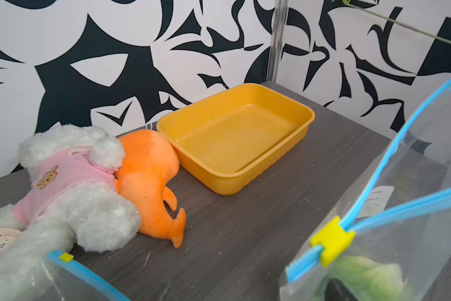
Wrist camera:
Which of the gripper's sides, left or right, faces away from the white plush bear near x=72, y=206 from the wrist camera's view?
right
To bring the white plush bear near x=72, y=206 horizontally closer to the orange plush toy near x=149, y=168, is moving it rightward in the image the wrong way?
no
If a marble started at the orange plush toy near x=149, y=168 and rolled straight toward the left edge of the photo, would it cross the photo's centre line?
no
